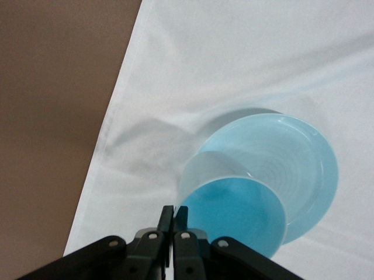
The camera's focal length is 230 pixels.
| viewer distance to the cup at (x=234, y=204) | 21.7 centimetres |
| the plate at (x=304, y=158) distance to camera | 27.4 centimetres |
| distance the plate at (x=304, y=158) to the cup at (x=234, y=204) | 12.0 centimetres |
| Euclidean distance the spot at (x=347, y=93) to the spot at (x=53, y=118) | 34.1 centimetres |
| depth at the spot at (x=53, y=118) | 26.3 centimetres |
